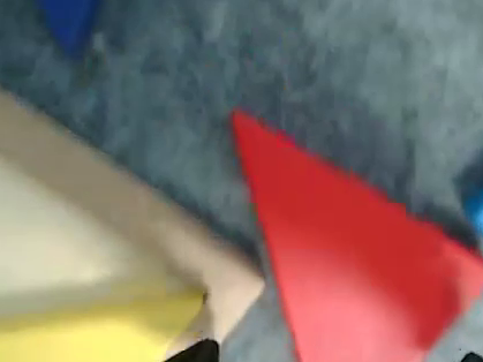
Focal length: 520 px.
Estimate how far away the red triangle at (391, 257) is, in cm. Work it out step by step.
Actual span ≈ 4.1 cm
Edges: (279, 290), (455, 240)
Span in pixels = √((455 − 279)² + (290 − 240)²) = 183 px
Distance = focal length × actual span ÷ span in pixels = 520 × 4.1 ÷ 183 = 11.7 cm
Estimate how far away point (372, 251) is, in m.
0.117
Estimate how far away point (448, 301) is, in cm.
12.1
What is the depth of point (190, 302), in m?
0.122
